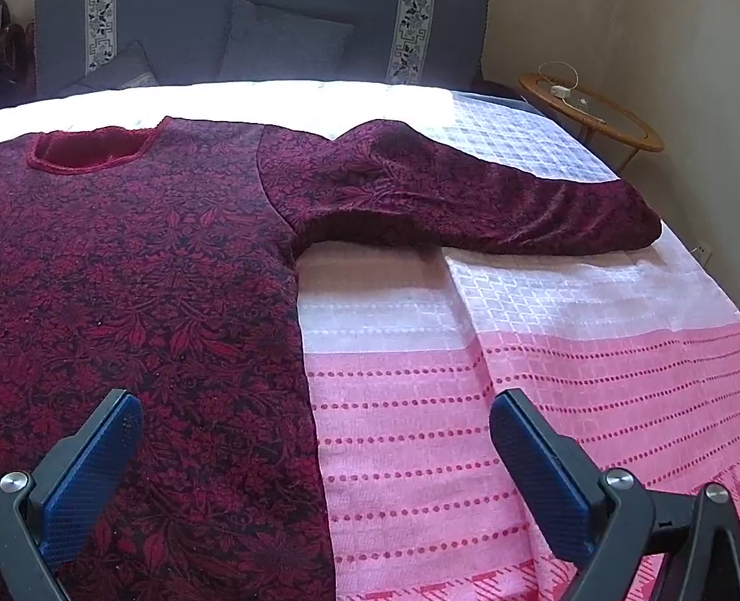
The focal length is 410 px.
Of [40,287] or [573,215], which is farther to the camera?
[573,215]

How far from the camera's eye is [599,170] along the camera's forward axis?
474mm

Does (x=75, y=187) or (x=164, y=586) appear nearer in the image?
(x=164, y=586)

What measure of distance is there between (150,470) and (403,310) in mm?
173

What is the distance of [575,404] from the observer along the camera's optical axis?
22.6 cm

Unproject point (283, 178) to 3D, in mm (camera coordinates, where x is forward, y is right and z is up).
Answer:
(308, -67, 95)

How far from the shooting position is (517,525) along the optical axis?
0.572ft

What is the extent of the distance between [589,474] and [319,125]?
432mm

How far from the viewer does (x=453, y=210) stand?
314 millimetres

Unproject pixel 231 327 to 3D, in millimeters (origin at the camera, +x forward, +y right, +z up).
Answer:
(209, -73, -15)

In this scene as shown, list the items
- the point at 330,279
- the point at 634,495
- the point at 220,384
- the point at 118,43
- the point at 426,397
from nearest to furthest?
the point at 634,495 < the point at 220,384 < the point at 426,397 < the point at 330,279 < the point at 118,43

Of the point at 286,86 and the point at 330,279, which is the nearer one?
the point at 330,279

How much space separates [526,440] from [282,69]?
46.36 inches

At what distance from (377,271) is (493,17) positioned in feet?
4.905

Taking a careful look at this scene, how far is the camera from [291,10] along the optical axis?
3.200ft

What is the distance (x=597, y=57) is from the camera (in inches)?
54.34

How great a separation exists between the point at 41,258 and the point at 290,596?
0.862 feet

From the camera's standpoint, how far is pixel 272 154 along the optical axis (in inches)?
13.41

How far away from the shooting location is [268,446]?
0.171m

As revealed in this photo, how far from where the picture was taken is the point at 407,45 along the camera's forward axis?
3.626 ft

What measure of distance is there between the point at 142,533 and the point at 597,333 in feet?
0.997

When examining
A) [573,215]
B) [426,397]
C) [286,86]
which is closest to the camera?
[426,397]

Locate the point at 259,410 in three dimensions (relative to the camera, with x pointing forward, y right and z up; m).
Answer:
(0.183, -0.050, -0.052)
